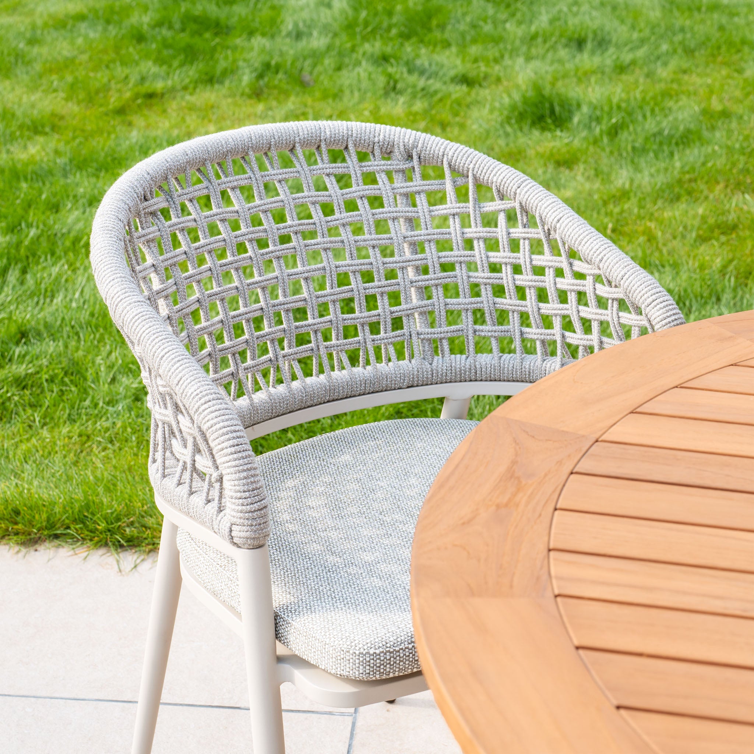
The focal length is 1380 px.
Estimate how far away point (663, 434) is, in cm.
135.6
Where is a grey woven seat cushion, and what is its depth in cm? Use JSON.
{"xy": [343, 541], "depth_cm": 158.5}
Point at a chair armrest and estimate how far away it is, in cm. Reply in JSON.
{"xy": [182, 408], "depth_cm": 146.1}
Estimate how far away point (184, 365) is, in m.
1.44
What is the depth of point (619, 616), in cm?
115.9
